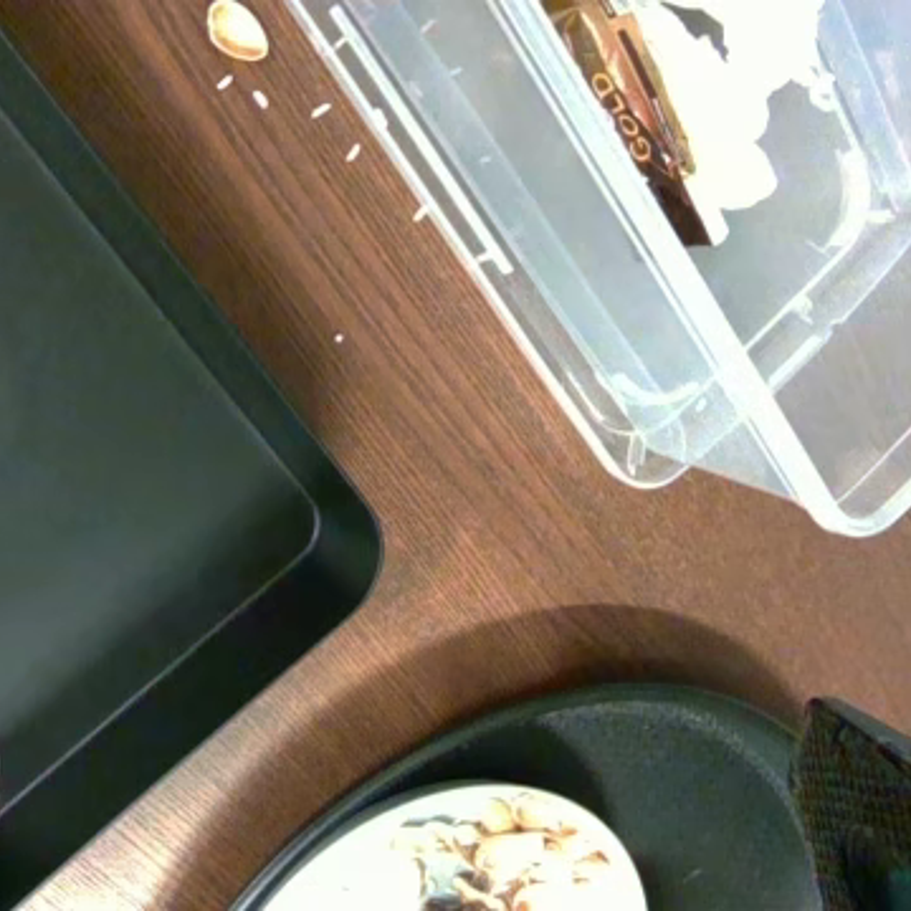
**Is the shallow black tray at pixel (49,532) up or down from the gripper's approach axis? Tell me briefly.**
Move down.

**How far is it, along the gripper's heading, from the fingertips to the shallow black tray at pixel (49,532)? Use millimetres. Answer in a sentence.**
The approach depth from the fingertips to the shallow black tray at pixel (49,532) is about 151mm.

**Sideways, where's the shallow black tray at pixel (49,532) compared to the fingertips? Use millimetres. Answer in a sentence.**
Laterally, the shallow black tray at pixel (49,532) lies away from the gripper tips by 111mm to the left.

